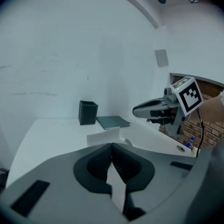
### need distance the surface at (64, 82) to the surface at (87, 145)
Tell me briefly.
Just about 34.4 cm.

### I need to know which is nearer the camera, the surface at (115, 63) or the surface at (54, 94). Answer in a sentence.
Pretty sure it's the surface at (54, 94).

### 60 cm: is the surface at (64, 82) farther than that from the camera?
no

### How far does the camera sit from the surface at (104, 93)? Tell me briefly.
Depth: 45.5 cm.

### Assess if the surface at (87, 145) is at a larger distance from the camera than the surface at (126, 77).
no

